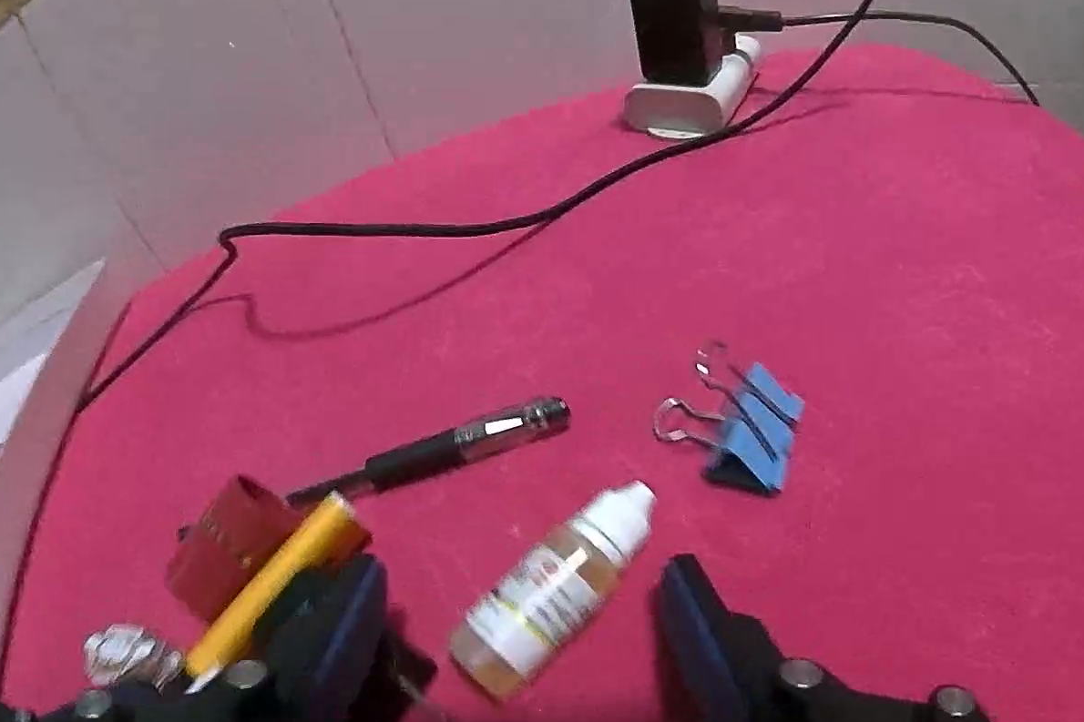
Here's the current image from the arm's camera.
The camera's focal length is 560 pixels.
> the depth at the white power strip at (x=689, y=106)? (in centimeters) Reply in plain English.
The depth of the white power strip at (x=689, y=106) is 25.7 centimeters.
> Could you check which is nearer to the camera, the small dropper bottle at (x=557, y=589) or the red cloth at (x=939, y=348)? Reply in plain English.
In the comparison between the small dropper bottle at (x=557, y=589) and the red cloth at (x=939, y=348), the closer to the camera is the small dropper bottle.
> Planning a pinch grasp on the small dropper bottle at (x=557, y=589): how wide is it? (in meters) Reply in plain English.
A gripper closing on the small dropper bottle at (x=557, y=589) needs an opening of about 0.022 meters.
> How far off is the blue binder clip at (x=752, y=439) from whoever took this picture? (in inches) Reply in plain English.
From the lens, the blue binder clip at (x=752, y=439) is about 5.4 inches away.
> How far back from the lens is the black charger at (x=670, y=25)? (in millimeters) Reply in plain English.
The distance between the lens and the black charger at (x=670, y=25) is 227 millimeters.
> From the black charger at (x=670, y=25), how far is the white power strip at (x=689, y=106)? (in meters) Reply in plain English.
The direct distance between the black charger at (x=670, y=25) and the white power strip at (x=689, y=106) works out to 0.047 meters.
